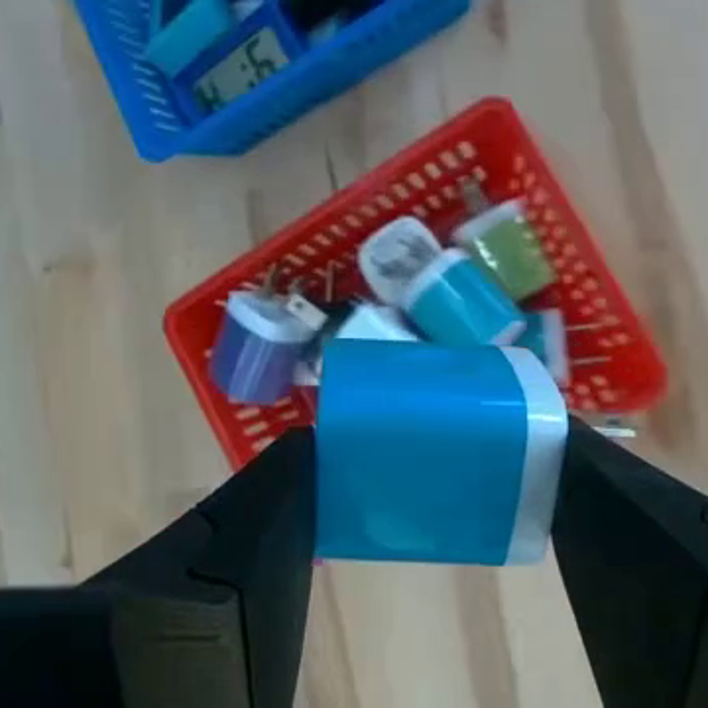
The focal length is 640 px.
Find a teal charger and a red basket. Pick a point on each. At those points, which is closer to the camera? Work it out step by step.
Teal charger: pixel (433, 457), depth ≈ 9.7 cm
Red basket: pixel (620, 354), depth ≈ 21.9 cm
Compare the depths: 9.7 < 21.9
Closer: teal charger
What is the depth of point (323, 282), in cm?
26.3
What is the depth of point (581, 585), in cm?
8.9
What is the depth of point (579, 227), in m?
0.21
